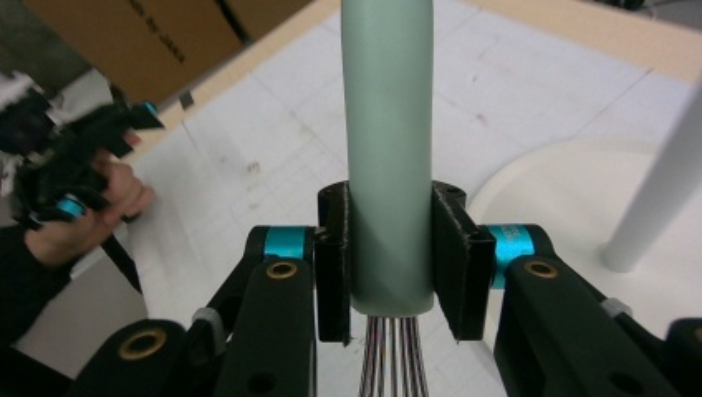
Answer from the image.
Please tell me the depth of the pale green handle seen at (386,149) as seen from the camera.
8.2 centimetres
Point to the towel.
This photo doesn't show any towel.
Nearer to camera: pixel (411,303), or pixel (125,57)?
pixel (411,303)
